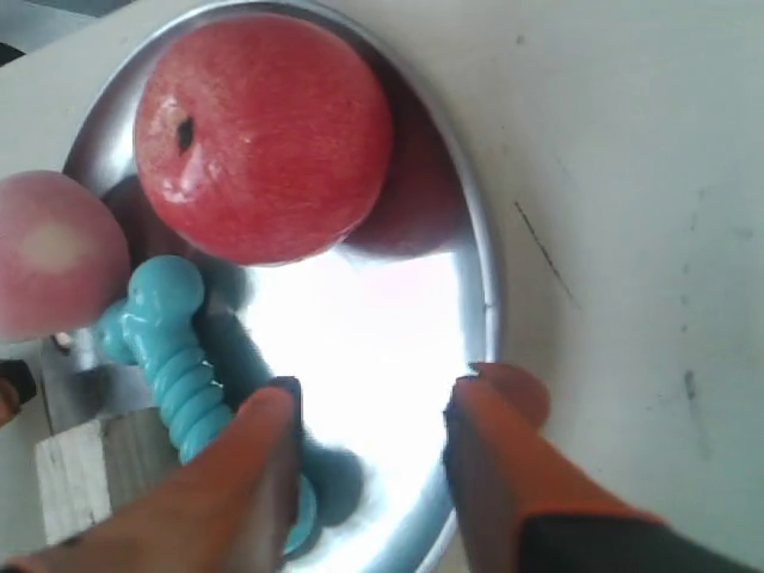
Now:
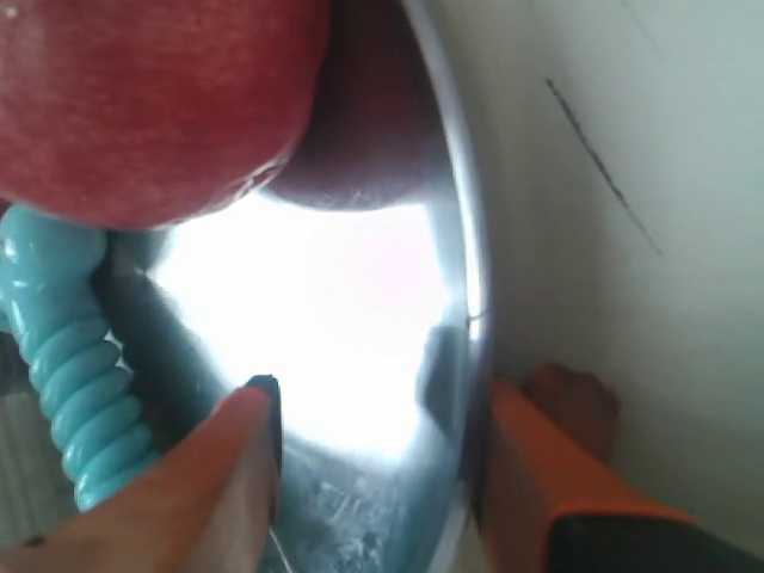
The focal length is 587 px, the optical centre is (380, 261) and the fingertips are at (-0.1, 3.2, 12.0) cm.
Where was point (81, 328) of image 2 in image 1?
[186, 355]
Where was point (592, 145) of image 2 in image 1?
[541, 241]
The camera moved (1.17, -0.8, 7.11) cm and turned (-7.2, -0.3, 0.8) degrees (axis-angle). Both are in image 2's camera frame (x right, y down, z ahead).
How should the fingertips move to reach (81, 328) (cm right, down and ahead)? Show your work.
Same point in image 1: (186, 355)
Lens distortion: small
With the camera's turn undone = (186, 355) rotated by (7.2, 0.3, -0.8) degrees = (193, 283)
Parallax in x = 193 - 81 = 112 px
Pixels from centre = 193 - 380 = -187 px
Depth = (focal length * move right - pixels from centre * move ahead) / parallax = (587 * 1.17 - (-187) * 7.11) / 112 = (686.79 - (-1329.57)) / 112 = 2016.36 / 112 = 18.0 cm
Right of the camera = (x - centre x) * depth / focal length = (81 - 380) * 18.0 / 587 = -9.2 cm
Down from the camera = (y - centre y) * depth / focal length = (328 - 261) * 18.0 / 587 = 2.1 cm
Offset = (right, down, depth) - fingertips = (-9.2, 2.1, 18.0) - (-0.1, 3.2, 12.0) = (-9.1, -1.1, 6.0) cm
If I closed now, would that point be between the fingertips? no
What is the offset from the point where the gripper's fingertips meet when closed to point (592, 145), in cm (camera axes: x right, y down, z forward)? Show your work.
Same point in image 1: (541, 241)
Lens distortion: small
With the camera's turn undone = (541, 241) rotated by (7.2, 0.3, -0.8) degrees = (546, 164)
Parallax in x = 546 - 592 = -46 px
Pixels from centre = 546 - 380 = 166 px
Depth = (focal length * move right - pixels from centre * move ahead) / parallax = (587 * 1.17 - 166 * 7.11) / (-46) = (686.79 - 1180.26) / (-46) = -493.47 / (-46) = 10.7 cm
Right of the camera = (x - centre x) * depth / focal length = (592 - 380) * 10.7 / 587 = 3.9 cm
Down from the camera = (y - centre y) * depth / focal length = (145 - 261) * 10.7 / 587 = -2.1 cm
Offset = (right, down, depth) - fingertips = (3.9, -2.1, 10.7) - (-0.1, 3.2, 12.0) = (4.0, -5.3, -1.3) cm
If I closed now, would that point be between the fingertips? no
